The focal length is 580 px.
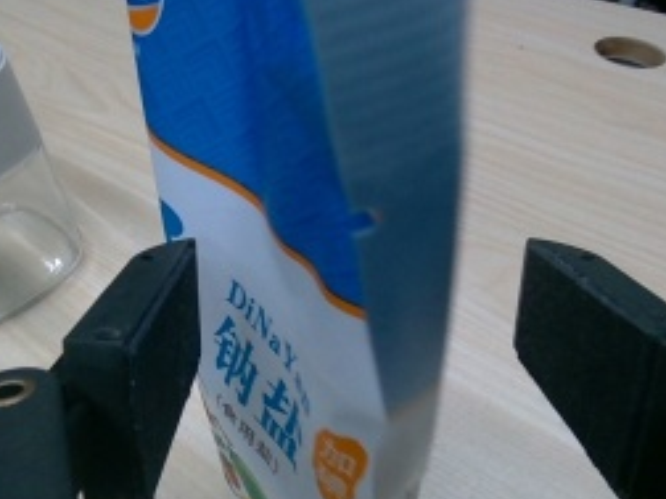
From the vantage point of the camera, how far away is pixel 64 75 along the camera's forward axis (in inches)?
15.38

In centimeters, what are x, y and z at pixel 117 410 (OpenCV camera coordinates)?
(-2.5, 1.9, 6.6)

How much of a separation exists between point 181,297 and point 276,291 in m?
0.016

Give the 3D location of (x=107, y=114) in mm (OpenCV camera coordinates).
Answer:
(-143, -85, 357)

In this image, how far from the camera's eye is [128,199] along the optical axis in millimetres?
301

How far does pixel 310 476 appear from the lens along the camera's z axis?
103mm

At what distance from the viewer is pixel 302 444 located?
0.101 m

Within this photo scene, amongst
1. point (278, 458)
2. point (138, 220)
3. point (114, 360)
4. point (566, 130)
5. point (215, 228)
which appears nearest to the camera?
point (114, 360)

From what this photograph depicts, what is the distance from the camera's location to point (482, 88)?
0.385 meters

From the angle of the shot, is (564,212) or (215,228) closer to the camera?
(215,228)

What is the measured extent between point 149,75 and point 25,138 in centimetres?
14.4

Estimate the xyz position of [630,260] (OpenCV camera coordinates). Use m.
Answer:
(0.141, 0.005, 0.278)

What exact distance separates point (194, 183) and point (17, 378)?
46 mm

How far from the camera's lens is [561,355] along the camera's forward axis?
0.294 feet

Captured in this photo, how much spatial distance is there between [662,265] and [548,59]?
201mm

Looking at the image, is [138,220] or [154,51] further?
[138,220]

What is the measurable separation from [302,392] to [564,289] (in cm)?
4.4

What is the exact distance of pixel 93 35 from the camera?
0.434m

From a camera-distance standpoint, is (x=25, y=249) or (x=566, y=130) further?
(x=566, y=130)

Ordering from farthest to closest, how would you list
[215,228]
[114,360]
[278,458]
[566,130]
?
[566,130] > [278,458] > [215,228] > [114,360]

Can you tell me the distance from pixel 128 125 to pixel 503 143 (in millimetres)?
227

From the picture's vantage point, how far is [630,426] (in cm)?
7.4

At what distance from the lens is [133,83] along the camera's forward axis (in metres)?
0.384
